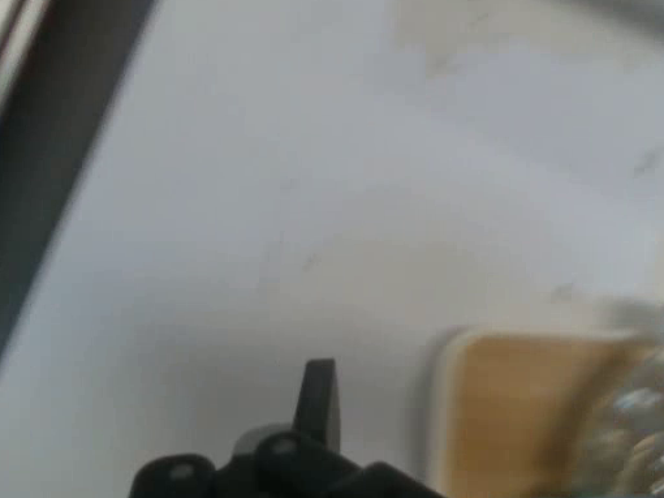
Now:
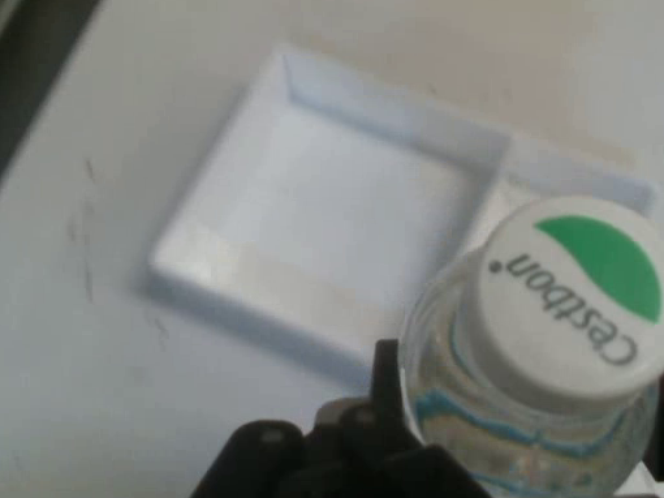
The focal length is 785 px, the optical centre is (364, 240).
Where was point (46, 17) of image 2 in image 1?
out of view
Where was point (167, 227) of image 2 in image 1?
out of view
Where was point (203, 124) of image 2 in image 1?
out of view
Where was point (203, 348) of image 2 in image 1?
[532, 46]
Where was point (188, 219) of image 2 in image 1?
out of view
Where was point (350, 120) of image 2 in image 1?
out of view
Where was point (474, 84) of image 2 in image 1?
out of view
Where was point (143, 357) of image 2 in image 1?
[447, 58]
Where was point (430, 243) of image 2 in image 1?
out of view
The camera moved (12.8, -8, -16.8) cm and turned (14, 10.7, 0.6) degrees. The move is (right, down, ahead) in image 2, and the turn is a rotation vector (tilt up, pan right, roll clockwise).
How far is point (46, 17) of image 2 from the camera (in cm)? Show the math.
Same point in image 1: out of view, so can't triangulate
Depth ≈ 82.4 cm
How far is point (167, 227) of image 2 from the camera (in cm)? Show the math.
Same point in image 1: out of view, so can't triangulate
Depth ≈ 61.3 cm
